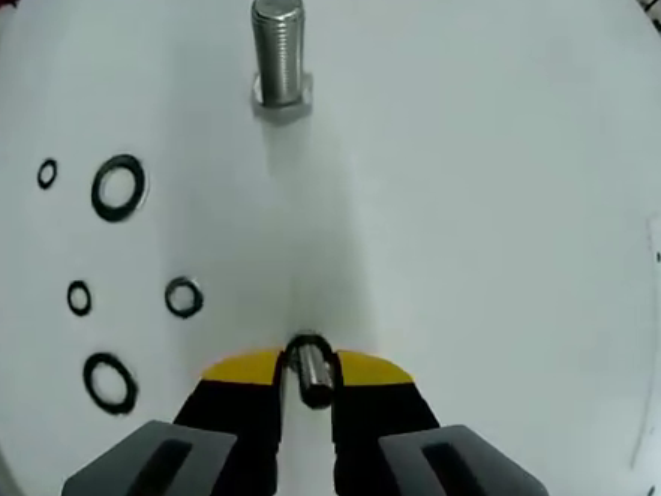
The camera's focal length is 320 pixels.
[INFO] the spot at pixel (411, 313) range from camera (cm): 14.5
[INFO] lens-to-spot at pixel (327, 282) distance (cm): 14.2
[INFO] deeper object, the spot at pixel (59, 243) vs the spot at pixel (450, 51): spot at pixel (450, 51)
